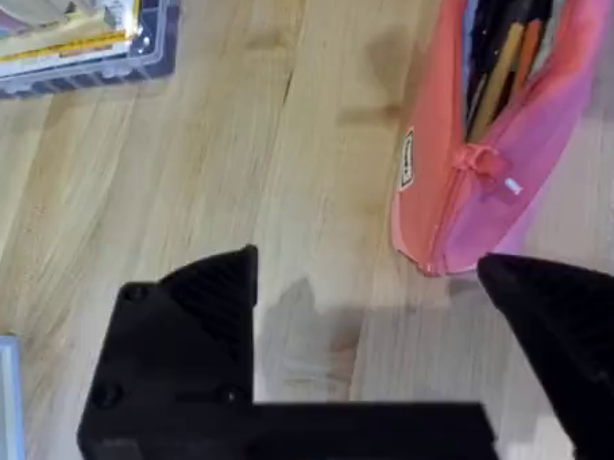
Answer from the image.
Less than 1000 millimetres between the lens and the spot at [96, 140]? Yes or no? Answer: Yes.
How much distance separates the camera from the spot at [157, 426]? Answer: 90 millimetres or so.
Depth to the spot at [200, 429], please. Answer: Its depth is about 89 millimetres.
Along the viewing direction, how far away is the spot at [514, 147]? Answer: The camera is 266 millimetres from the spot at [514, 147].
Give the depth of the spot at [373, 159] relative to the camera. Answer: Somewhere near 368 millimetres.
